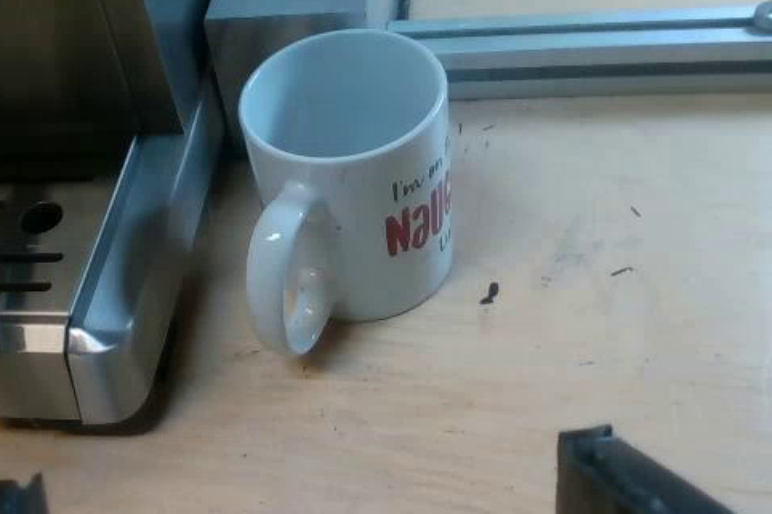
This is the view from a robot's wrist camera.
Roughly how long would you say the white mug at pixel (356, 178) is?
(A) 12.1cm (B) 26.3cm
(A) 12.1cm
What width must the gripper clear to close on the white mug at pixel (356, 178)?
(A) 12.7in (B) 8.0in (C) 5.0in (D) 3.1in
(D) 3.1in
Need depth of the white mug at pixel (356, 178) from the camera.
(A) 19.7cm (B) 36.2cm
(B) 36.2cm
